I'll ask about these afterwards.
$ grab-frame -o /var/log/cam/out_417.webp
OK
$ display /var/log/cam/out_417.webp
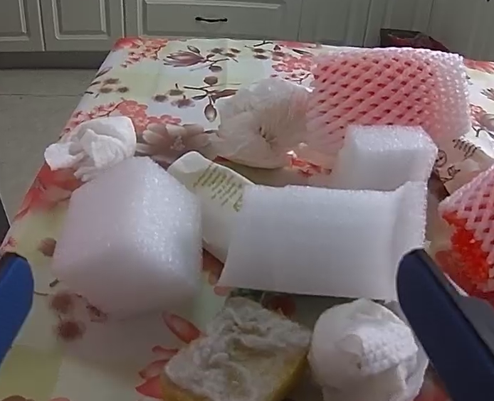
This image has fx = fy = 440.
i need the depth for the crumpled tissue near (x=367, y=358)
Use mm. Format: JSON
{"value_mm": 154}
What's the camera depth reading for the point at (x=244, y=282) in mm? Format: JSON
{"value_mm": 209}
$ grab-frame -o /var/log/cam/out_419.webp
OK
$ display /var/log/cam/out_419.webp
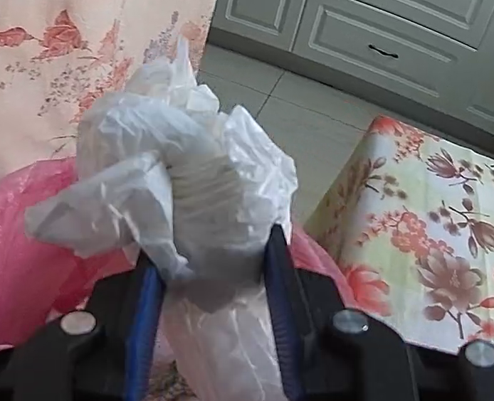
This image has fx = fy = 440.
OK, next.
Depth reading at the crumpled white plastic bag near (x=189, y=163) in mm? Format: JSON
{"value_mm": 109}
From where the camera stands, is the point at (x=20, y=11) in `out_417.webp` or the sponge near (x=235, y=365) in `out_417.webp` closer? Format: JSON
{"value": "sponge near (x=235, y=365) in `out_417.webp`"}
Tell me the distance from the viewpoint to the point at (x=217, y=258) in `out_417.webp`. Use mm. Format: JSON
{"value_mm": 275}
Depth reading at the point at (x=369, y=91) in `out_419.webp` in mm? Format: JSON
{"value_mm": 1823}
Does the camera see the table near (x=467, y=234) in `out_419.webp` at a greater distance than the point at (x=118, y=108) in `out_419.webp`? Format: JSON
{"value": true}
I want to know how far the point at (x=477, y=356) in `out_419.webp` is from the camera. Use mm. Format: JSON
{"value_mm": 69}
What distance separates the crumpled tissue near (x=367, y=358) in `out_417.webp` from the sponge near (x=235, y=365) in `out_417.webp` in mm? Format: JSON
{"value_mm": 61}
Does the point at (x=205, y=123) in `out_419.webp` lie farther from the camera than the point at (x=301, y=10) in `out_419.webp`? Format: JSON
{"value": false}
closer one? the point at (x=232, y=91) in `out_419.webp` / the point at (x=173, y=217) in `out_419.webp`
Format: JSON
{"value": "point at (x=173, y=217) in `out_419.webp`"}
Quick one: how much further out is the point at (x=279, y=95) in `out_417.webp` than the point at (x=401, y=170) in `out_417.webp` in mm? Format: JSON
{"value_mm": 71}
